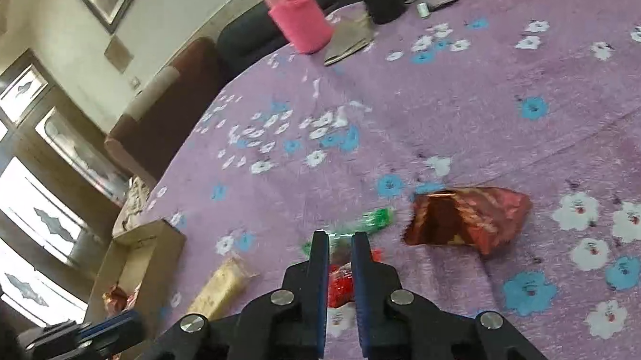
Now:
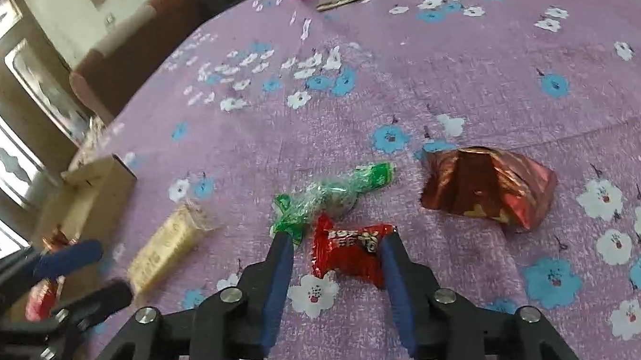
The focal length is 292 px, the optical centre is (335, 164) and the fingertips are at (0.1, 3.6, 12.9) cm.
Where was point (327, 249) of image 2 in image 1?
[340, 283]
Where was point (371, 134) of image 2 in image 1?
[374, 184]
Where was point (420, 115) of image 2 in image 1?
[412, 162]
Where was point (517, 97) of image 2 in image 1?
[499, 128]
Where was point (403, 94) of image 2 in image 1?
[399, 144]
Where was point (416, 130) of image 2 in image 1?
[410, 176]
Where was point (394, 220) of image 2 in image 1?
[395, 254]
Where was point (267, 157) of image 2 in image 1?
[294, 211]
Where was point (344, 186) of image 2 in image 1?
[352, 231]
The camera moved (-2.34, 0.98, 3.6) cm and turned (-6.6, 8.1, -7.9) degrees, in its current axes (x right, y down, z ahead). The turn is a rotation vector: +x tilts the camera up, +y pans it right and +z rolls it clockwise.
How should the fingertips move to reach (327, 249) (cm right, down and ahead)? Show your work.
In image 1: (340, 283)
Lens distortion: small
With the camera's turn undone = (340, 283) rotated by (6.6, -8.1, 7.9) degrees = (285, 243)
Shift in x = 285 - 327 = -42 px
Pixels from centre = 285 - 335 = -50 px
Depth = (focal length · move right - pixels from centre · move ahead) / shift = (292 · (-2.34) - (-50) · 3.6) / (-42) = (-683.28 - (-180)) / (-42) = -503.28 / (-42) = 12.0 cm
Right of the camera = (x - centre x) · depth / focal length = (327 - 335) · 12.0 / 292 = -0.3 cm
Down from the camera = (y - centre y) · depth / focal length = (249 - 164) · 12.0 / 292 = 3.5 cm
Offset = (right, down, depth) - fingertips = (-0.3, 3.5, 12.0) - (0.1, 3.6, 12.9) = (-0.4, -0.1, -0.9) cm
Would closing now pinch that exact spot? yes
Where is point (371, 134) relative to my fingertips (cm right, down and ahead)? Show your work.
In image 1: (374, 184)
Lens distortion: small
With the camera's turn undone = (374, 184) rotated by (6.6, -8.1, 7.9) degrees = (332, 153)
Shift in x = 332 - 371 = -39 px
Pixels from centre = 332 - 335 = -3 px
Depth = (focal length · move right - pixels from centre · move ahead) / shift = (292 · (-2.34) - (-3) · 3.6) / (-39) = (-683.28 - (-10.8)) / (-39) = -672.48 / (-39) = 17.2 cm
Right of the camera = (x - centre x) · depth / focal length = (371 - 335) · 17.2 / 292 = 2.1 cm
Down from the camera = (y - centre y) · depth / focal length = (134 - 164) · 17.2 / 292 = -1.8 cm
Offset = (right, down, depth) - fingertips = (2.1, -1.8, 17.2) - (0.1, 3.6, 12.9) = (2.0, -5.4, 4.3) cm
Would closing now pinch that exact spot? no
